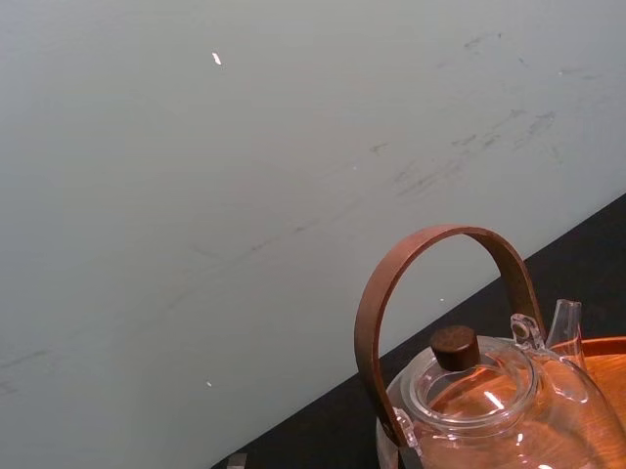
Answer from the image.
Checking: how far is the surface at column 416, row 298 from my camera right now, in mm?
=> It's about 472 mm away.
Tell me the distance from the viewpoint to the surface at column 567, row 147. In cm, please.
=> Roughly 50.8 cm from the viewpoint.
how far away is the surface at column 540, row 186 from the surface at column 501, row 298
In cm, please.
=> Roughly 16.2 cm.
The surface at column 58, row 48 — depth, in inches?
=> 12.6 in from the camera.
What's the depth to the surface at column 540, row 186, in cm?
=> 50.6 cm.
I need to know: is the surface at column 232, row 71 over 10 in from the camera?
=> yes
